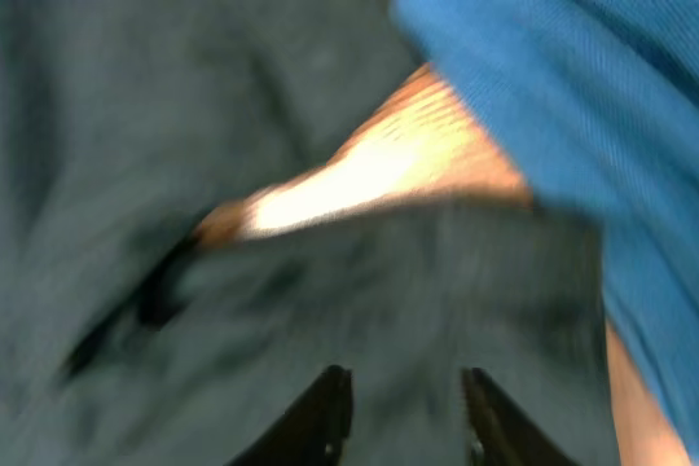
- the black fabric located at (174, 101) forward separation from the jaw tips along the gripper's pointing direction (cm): 11.4
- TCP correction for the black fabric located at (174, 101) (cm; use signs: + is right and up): -10.0, +4.8
